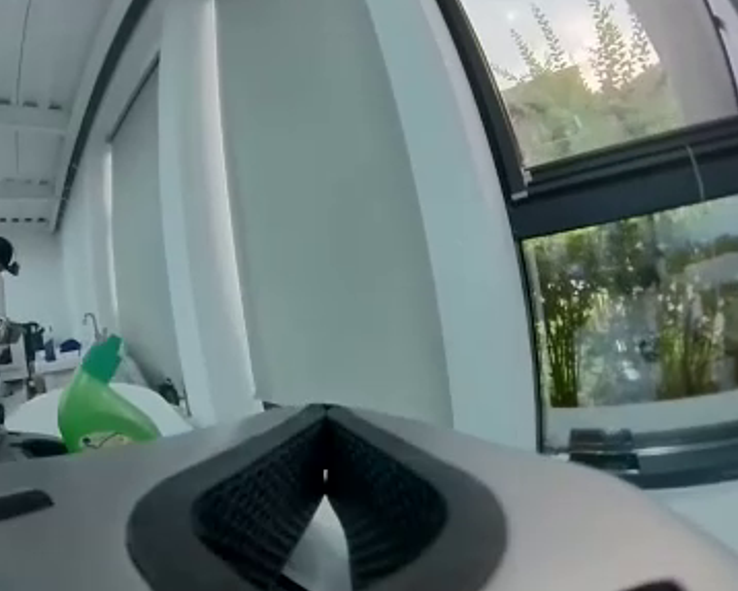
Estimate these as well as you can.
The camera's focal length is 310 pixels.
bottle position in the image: 95,406
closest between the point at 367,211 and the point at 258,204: the point at 367,211
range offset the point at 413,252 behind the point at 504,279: 8 inches
